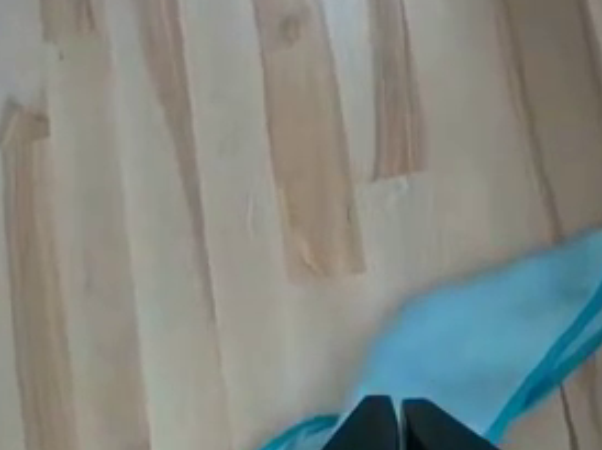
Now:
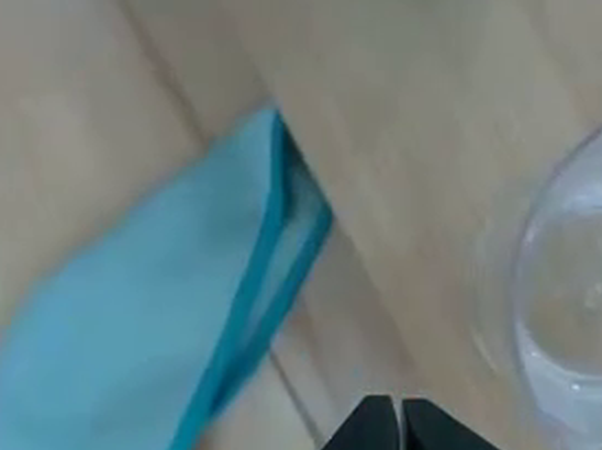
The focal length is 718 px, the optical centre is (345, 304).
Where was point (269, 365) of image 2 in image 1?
[559, 393]
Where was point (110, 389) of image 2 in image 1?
[462, 372]
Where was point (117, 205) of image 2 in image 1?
[490, 259]
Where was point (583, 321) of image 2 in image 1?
out of view
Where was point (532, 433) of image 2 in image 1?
out of view
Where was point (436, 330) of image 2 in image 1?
out of view
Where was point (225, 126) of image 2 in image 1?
[577, 231]
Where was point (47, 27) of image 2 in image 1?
[480, 138]
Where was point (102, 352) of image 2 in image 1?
[462, 347]
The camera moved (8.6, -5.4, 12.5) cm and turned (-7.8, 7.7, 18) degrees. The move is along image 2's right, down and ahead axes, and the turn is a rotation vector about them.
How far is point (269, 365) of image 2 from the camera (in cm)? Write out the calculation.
In image 1: (559, 393)
Lens distortion: small
Corrected for the turn = (559, 393) rotated by (7.8, -7.7, -18) degrees = (460, 242)
Parallax in x = 460 - 269 = 191 px
Pixels from centre = 460 - 345 = 115 px
Depth = (focal length * move right - pixels from centre * move ahead) / parallax = (718 * 8.6 - 115 * 12.5) / 191 = (6174.8 - 1437.5) / 191 = 4737.3 / 191 = 24.8 cm
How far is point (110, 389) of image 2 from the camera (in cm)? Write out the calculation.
In image 1: (462, 372)
Lens distortion: small
Corrected for the turn = (462, 372) rotated by (7.8, -7.7, -18) degrees = (366, 251)
Parallax in x = 366 - 110 = 256 px
Pixels from centre = 366 - 345 = 21 px
Depth = (focal length * move right - pixels from centre * move ahead) / parallax = (718 * 8.6 - 21 * 12.5) / 256 = (6174.8 - 262.5) / 256 = 5912.3 / 256 = 23.1 cm
